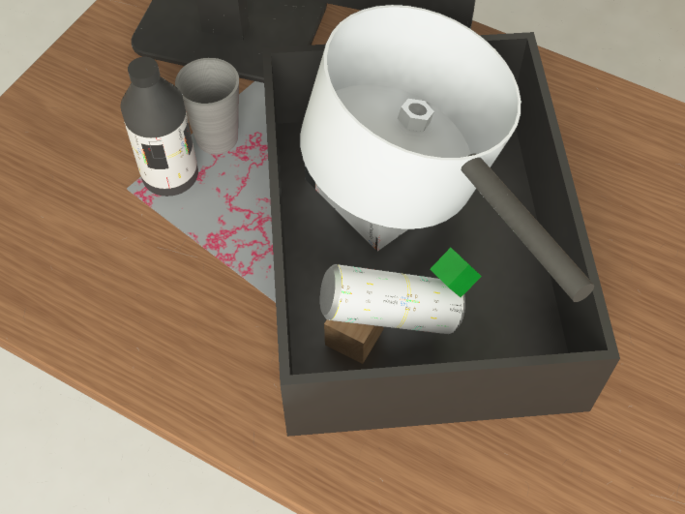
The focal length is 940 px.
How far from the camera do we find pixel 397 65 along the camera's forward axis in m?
1.023

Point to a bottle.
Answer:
(159,130)

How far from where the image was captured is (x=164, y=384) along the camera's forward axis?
94.9 cm

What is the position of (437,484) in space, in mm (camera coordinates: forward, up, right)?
(894, -216, 90)

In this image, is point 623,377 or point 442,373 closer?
point 442,373

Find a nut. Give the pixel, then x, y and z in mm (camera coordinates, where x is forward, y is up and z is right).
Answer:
(415, 114), at (1007, 152, 78)

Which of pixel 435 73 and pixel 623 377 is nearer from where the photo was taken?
pixel 623 377

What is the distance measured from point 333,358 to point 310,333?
37mm

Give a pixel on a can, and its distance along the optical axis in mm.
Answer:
(390, 300), 883 mm

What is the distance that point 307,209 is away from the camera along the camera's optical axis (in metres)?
1.056

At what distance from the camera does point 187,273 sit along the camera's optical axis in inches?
40.08

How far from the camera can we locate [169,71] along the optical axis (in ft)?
3.848

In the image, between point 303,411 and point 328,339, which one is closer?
point 303,411

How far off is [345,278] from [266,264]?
0.170m

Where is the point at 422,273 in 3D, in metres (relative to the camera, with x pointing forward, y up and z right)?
(1.012, -0.018, 0.086)

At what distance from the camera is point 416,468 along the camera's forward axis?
0.902 metres

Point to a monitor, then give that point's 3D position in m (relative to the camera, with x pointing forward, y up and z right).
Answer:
[282,15], at (1.210, 0.309, -0.076)

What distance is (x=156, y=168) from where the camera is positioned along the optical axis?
1.026m

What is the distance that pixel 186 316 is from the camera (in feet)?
3.250

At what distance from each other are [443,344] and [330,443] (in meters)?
0.156

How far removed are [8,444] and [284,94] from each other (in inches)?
43.04
